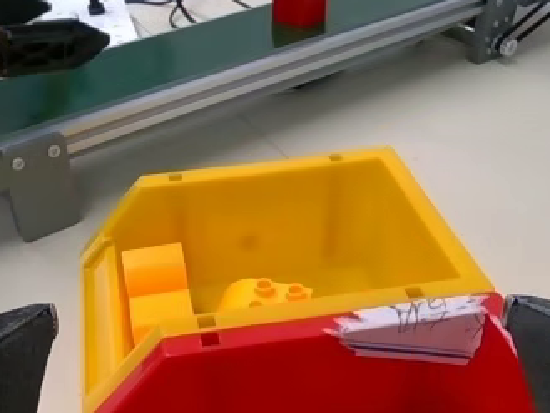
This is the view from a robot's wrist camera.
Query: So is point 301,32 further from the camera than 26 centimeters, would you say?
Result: yes
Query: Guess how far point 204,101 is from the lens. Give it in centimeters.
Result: ~47.5 centimeters
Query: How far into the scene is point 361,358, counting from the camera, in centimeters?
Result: ~26.6 centimeters
